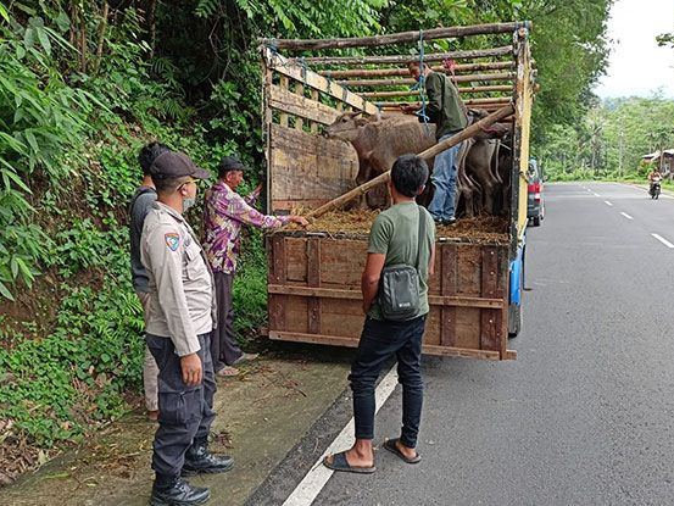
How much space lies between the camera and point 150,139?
21.7 feet

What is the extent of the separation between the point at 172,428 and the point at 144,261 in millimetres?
828

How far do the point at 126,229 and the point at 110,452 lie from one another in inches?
91.1

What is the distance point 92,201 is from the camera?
5067 mm

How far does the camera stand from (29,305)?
4.10 meters

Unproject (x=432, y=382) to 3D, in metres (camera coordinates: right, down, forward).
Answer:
(0.77, 1.05, 4.82)

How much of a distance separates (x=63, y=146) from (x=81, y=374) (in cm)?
157

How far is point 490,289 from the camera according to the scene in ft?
14.7

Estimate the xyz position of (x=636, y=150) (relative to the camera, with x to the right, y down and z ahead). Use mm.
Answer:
(38418, -13131, 77003)

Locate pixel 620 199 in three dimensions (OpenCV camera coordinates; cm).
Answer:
(1348, -255, 2850)

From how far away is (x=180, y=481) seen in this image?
294cm

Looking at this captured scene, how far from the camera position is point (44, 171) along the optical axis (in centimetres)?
443

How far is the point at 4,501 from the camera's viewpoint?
9.69 feet

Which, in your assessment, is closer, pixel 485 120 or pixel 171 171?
pixel 171 171

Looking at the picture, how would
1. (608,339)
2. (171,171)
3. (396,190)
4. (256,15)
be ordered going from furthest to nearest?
1. (256,15)
2. (608,339)
3. (396,190)
4. (171,171)

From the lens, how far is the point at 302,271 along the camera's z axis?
4982 millimetres

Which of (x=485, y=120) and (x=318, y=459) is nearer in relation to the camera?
(x=318, y=459)

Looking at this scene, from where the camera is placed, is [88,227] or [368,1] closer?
[88,227]

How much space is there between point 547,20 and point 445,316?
17.0 metres

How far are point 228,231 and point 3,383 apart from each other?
1.89 metres

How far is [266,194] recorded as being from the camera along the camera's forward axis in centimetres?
517

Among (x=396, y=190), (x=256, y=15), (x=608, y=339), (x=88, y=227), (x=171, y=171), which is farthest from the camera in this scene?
(x=256, y=15)

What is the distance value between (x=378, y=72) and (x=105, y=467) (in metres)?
4.58
